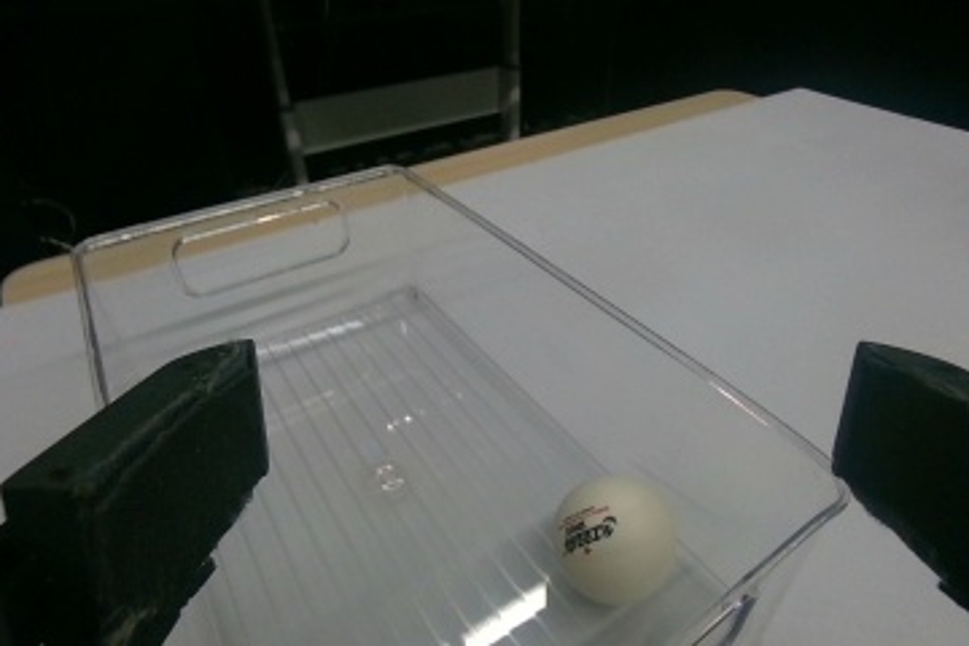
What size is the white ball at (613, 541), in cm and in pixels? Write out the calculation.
True size ≈ 3.8 cm
Endpoints: (613, 477), (613, 604)
Size in pixels = 604 - 477 = 127 px
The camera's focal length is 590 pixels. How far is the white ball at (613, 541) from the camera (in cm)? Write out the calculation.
Distance = focal length × true size / size in pixels = 590 × 3.8 / 127 = 17.7 cm
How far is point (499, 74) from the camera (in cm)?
214.5
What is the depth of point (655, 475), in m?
0.238
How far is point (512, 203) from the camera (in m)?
0.466
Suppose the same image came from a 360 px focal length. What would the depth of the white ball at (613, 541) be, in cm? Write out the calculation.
Distance = focal length × true size / size in pixels = 360 × 3.8 / 127 = 10.8 cm
